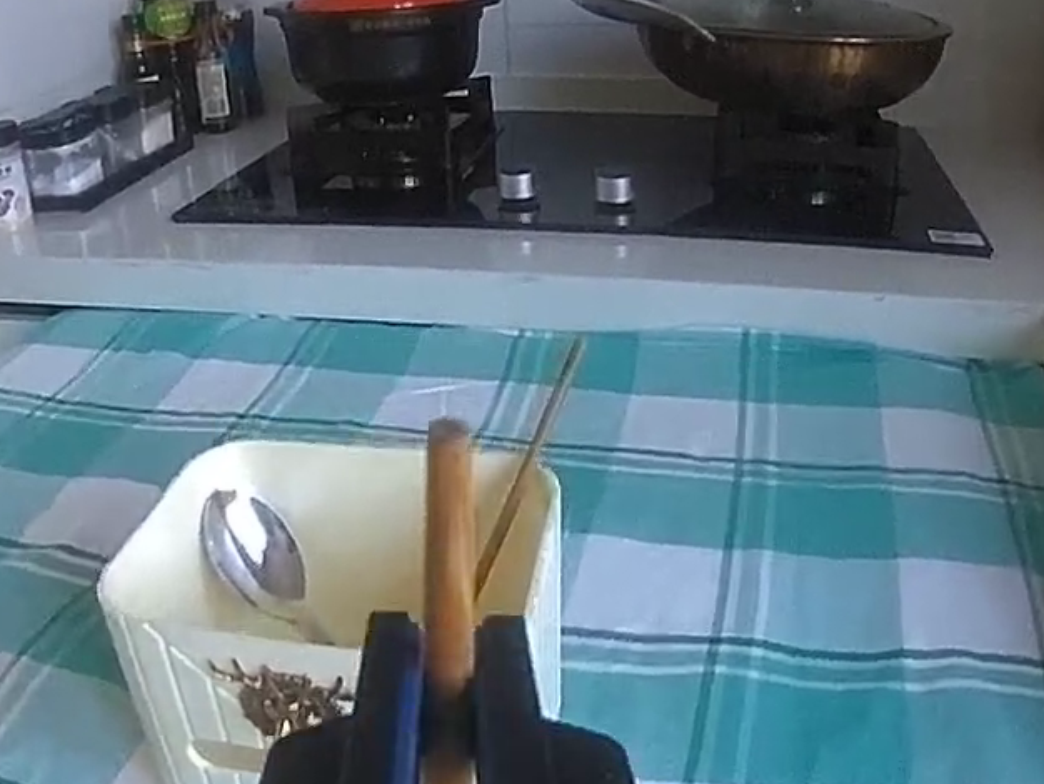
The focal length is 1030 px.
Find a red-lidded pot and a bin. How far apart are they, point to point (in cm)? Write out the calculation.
Red-lidded pot: at (389, 25), depth ≈ 97.9 cm
Bin: at (190, 716), depth ≈ 36.3 cm
Offset in the image plane ≈ 47.2 cm
Depth offset = 97.9 − 36.3 = 61.6 cm
Straight-line distance = √(offset in the image plane² + depth offset²) = √(47.2² + 61.6²) = 77.6 cm
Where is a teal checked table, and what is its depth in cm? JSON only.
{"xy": [786, 547], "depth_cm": 54.7}
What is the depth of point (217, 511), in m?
0.441
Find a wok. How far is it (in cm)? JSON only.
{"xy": [786, 47], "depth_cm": 81.9}
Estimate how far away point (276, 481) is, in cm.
45.7
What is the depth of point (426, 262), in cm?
83.1
